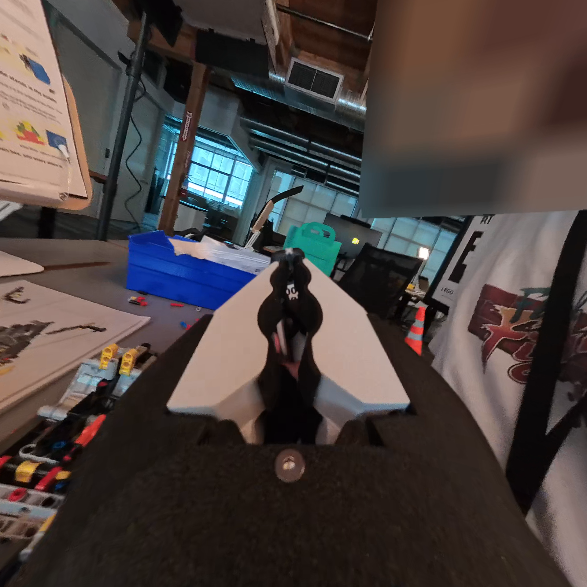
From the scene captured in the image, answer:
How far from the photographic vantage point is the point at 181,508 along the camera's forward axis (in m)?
0.04

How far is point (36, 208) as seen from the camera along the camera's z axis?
11.444 ft

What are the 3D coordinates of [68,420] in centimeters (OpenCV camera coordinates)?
(-15.3, 8.6, 16.7)

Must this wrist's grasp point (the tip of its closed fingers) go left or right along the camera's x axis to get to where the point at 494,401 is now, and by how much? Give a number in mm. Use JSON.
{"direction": "right", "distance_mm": 172}

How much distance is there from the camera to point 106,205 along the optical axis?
0.71 meters

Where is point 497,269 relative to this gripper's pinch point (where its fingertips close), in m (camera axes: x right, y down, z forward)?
(0.217, -0.011, 0.110)

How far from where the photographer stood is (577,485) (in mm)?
146

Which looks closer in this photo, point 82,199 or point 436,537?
point 436,537

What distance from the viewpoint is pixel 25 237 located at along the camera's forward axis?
94.54 inches

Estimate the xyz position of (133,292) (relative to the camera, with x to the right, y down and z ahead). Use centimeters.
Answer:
(-30.7, -0.2, 47.4)

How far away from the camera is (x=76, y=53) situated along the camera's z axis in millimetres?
3270

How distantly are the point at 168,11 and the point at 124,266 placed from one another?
2.195 ft

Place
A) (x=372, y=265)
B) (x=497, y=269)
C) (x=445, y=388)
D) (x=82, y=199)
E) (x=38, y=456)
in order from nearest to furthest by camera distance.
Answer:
(x=445, y=388) < (x=38, y=456) < (x=497, y=269) < (x=82, y=199) < (x=372, y=265)

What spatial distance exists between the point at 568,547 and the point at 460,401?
0.18 meters

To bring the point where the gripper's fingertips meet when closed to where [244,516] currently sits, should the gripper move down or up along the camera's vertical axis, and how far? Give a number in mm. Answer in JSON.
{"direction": "down", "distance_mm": 53}

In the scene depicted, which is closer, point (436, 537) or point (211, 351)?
point (436, 537)

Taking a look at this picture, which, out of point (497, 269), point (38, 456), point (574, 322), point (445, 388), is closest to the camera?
point (445, 388)

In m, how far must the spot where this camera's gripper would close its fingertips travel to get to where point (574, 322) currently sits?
0.21

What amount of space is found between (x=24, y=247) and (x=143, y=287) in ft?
0.85

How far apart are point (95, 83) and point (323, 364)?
555.3cm

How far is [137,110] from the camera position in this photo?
4477mm

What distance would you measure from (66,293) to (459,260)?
90.5 centimetres

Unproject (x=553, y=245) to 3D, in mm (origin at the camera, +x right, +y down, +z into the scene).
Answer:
(232, -43, 220)

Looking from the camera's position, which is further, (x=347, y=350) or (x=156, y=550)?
(x=347, y=350)

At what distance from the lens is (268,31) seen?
1.885 feet

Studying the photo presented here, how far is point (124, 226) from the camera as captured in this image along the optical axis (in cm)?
468.7

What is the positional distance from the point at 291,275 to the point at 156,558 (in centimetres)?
10.9
